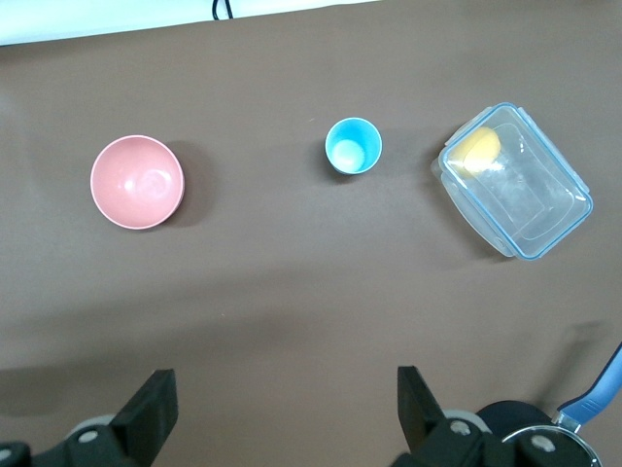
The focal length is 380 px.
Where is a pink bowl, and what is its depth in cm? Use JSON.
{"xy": [137, 175], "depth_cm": 57.4}
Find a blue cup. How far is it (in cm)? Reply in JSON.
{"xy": [353, 140], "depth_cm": 58.3}
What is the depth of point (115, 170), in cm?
55.7
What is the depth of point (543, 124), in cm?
58.9
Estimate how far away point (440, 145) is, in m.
0.590
